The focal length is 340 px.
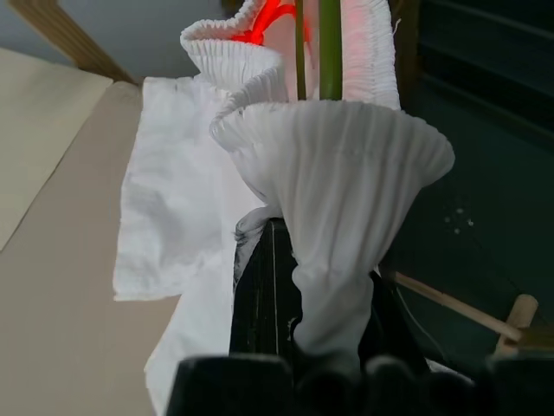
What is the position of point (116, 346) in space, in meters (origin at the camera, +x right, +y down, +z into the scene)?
(-0.150, 0.130, 0.320)

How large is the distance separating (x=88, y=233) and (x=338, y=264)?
1.303 feet

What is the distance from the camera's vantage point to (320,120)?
6.8cm

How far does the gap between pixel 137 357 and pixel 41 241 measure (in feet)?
0.692

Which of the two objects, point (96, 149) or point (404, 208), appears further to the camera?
point (96, 149)

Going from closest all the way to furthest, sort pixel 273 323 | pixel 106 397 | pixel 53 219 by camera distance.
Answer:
pixel 273 323 → pixel 106 397 → pixel 53 219

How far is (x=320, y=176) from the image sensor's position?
0.068 meters

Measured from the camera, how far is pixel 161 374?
0.292 metres

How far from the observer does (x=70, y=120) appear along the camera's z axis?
19.26 inches

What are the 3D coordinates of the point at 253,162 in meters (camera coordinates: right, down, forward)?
(-0.005, -0.010, 0.078)

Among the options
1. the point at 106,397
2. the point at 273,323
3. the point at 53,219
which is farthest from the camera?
the point at 53,219

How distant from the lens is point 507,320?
34.04 inches

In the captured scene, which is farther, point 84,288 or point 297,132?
point 84,288

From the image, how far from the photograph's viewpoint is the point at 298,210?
68 mm

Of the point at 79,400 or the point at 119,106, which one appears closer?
the point at 79,400

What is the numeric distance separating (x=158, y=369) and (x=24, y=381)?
0.161m

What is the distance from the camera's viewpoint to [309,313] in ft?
0.207

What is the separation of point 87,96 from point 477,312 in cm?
98.4

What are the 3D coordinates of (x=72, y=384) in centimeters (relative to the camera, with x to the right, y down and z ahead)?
(-19.2, 16.7, 32.1)

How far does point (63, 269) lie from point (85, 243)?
3.6cm

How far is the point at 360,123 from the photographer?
0.068 m

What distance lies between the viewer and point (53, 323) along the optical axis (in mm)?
356

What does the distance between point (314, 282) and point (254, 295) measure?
0.012 meters
